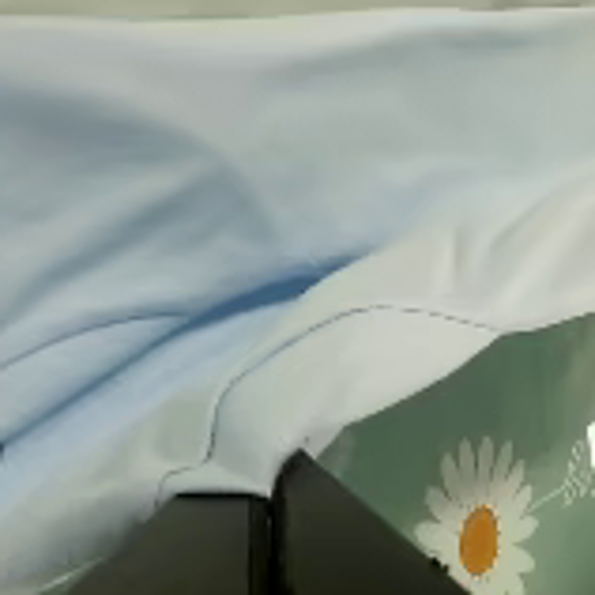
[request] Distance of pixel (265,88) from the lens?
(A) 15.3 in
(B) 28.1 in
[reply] A
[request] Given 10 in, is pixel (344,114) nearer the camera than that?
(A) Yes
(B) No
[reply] B
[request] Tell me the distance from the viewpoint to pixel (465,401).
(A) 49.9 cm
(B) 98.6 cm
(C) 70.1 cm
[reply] A
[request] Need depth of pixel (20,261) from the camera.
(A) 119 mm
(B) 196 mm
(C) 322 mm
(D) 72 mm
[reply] C
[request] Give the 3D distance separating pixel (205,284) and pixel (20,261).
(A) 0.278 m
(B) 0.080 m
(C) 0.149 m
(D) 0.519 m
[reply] B
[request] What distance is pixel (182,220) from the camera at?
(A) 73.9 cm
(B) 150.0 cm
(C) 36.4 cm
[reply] C
